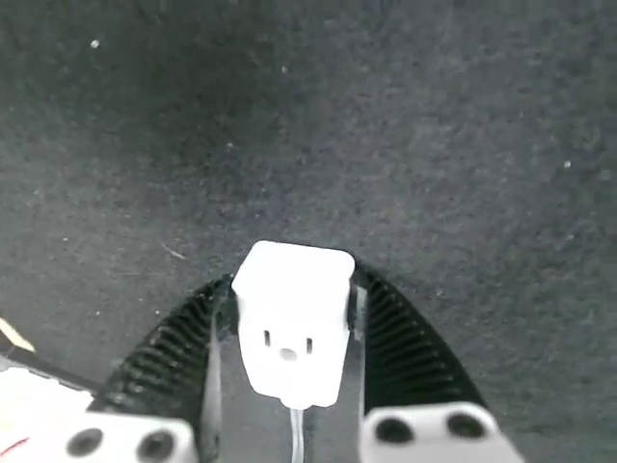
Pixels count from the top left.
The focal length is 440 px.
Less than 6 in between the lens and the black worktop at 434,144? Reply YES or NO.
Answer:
YES
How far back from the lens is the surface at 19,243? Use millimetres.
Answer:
About 154 mm
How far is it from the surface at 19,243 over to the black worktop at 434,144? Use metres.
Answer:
About 0.142 m
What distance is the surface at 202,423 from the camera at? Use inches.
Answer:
About 3.3 in
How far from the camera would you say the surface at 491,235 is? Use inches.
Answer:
About 4.3 in
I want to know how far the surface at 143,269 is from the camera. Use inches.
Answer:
About 5.8 in
